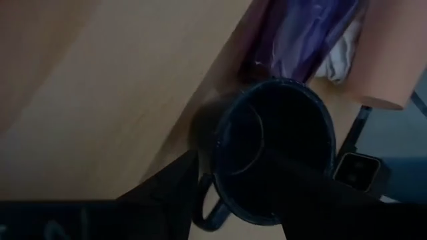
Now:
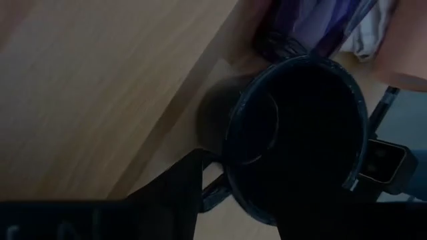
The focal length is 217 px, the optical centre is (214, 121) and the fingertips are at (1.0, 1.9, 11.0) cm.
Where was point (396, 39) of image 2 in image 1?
[361, 66]
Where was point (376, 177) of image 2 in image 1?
[355, 186]
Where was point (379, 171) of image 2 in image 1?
[357, 181]
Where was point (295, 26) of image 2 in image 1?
[275, 60]
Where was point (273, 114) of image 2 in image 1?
[258, 127]
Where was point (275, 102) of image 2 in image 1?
[259, 116]
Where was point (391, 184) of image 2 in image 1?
[369, 192]
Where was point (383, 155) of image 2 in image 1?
[362, 167]
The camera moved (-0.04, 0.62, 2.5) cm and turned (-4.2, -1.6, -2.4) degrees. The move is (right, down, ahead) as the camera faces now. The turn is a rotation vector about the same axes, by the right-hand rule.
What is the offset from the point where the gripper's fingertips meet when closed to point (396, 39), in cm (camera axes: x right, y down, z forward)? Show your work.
In image 1: (361, 66)
Lens distortion: small
Corrected for the turn = (361, 66) rotated by (4.2, 1.6, 2.4) degrees = (376, 54)
Shift in x = 376 − 396 = -20 px
Pixels from centre = 376 − 214 = 162 px
Depth = (focal length × move right − pixels from centre × move ahead) / shift = (217 × (-0.04) − 162 × 2.5) / (-20) = (-8.68 − 405) / (-20) = -413.68 / (-20) = 20.7 cm
Right of the camera ≈ 17.6 cm
Down from the camera ≈ -8.0 cm
From the fingertips = (right, down, depth) − fingertips = (17.6, -8.0, 20.7) − (1.0, 1.9, 11.0) = (16.6, -9.9, 9.7) cm
Between the fingers? no
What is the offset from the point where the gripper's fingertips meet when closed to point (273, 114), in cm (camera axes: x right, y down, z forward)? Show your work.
In image 1: (258, 127)
Lens distortion: small
Corrected for the turn = (258, 127) rotated by (4.2, 1.6, 2.4) degrees = (264, 113)
Shift in x = 264 − 273 = -9 px, too small to triangulate
Depth ≈ 16.7 cm
Right of the camera = (x − centre x) × depth / focal length = (273 − 214) × 16.7 / 217 = 4.5 cm
Down from the camera = (y − centre y) × depth / focal length = (114 − 121) × 16.7 / 217 = -0.5 cm
From the fingertips = (right, down, depth) − fingertips = (4.5, -0.5, 16.7) − (1.0, 1.9, 11.0) = (3.5, -2.4, 5.7) cm
Between the fingers? no
